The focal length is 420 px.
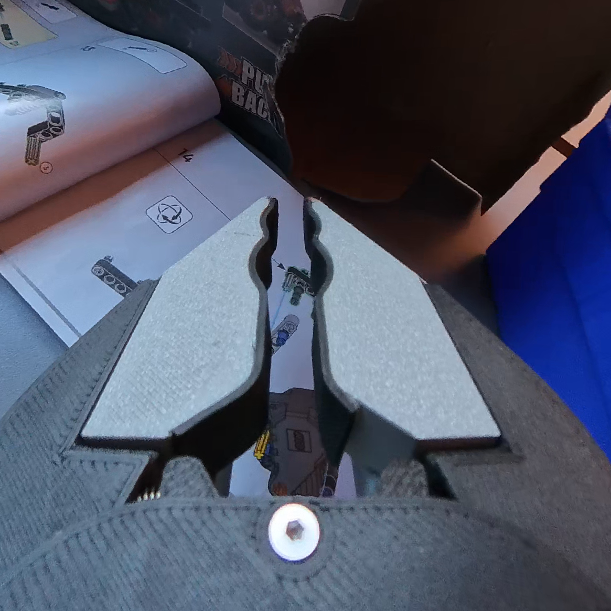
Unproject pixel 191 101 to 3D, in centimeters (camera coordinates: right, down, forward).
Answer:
(-5.7, -10.2, 19.3)

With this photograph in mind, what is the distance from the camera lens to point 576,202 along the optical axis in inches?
6.80

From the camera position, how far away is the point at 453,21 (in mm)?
154

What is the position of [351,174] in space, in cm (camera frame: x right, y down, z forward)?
(2.4, -7.2, 21.9)

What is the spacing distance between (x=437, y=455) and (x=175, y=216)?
0.520ft

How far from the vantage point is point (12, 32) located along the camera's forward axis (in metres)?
0.20

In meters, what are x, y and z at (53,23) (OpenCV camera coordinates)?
(-0.144, -0.160, 0.213)

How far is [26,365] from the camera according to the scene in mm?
151

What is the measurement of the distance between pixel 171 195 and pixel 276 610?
176 mm

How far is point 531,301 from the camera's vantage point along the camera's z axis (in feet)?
0.64

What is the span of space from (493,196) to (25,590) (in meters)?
0.26

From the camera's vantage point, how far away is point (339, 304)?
3.58 inches

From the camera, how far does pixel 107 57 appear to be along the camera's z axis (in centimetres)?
18.5

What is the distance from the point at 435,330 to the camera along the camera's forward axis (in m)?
0.09

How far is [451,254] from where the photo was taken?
23.2 cm
